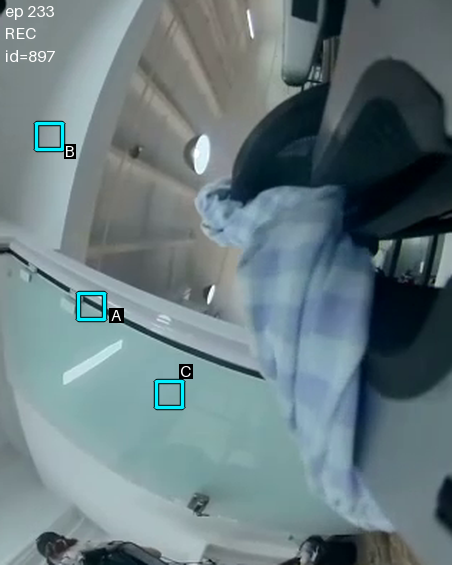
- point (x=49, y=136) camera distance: 34 inches
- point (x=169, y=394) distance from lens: 27 inches
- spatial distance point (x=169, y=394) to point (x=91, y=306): 16 inches
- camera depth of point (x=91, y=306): 28 inches
